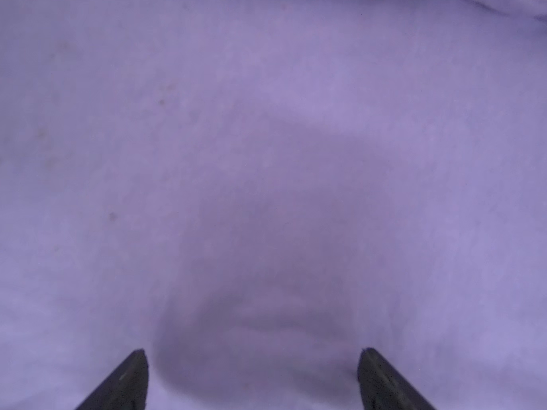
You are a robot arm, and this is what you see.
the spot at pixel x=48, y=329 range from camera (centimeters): 9.9
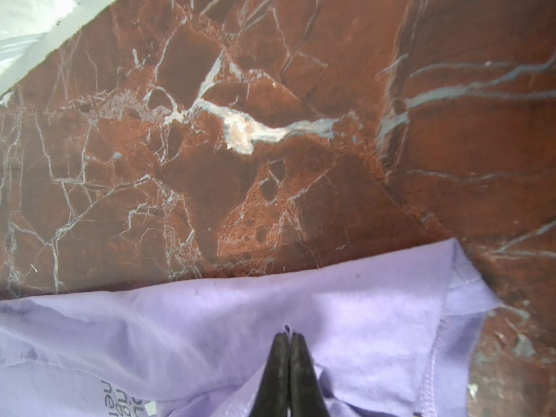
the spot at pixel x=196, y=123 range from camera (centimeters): 14.6
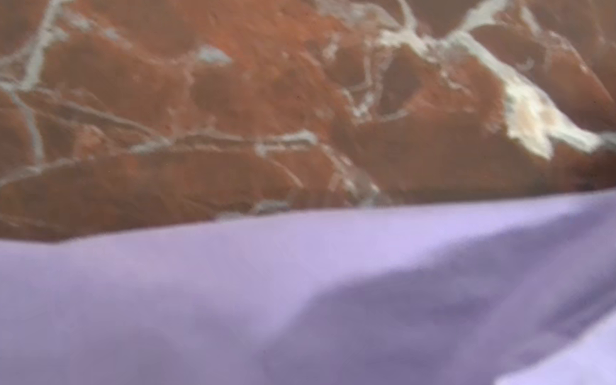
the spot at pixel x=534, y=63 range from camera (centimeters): 18.5
